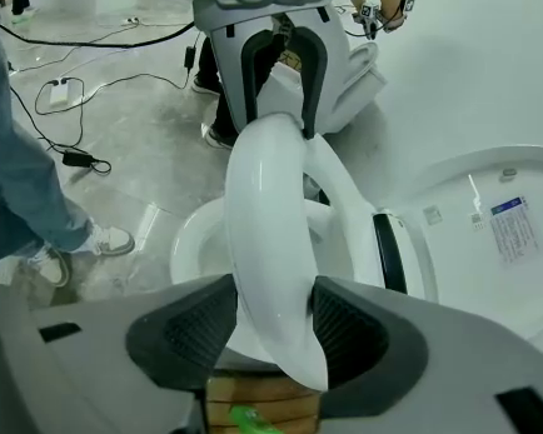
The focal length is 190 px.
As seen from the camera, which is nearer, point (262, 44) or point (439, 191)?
point (262, 44)

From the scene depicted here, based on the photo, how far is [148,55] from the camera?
975mm

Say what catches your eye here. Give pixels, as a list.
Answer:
- seat [264,210]
- green bottle [255,429]

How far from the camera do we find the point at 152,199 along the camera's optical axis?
0.706 m

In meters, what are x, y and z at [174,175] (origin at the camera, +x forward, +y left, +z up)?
(0.792, 0.439, 0.176)

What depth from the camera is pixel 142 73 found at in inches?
35.36

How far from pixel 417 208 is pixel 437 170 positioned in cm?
11.5

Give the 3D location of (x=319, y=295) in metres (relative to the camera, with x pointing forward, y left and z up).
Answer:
(0.105, -0.027, -0.046)

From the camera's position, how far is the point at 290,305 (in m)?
0.112

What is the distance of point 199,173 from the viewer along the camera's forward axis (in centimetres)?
86.0

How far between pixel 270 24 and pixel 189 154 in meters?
0.890

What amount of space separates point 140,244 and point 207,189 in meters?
0.368

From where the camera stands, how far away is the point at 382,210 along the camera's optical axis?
48.6 cm

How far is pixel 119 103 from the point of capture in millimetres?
758

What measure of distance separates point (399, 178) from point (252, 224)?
0.793 meters

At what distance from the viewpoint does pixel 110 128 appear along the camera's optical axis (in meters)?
0.698

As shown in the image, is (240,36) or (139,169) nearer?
(240,36)
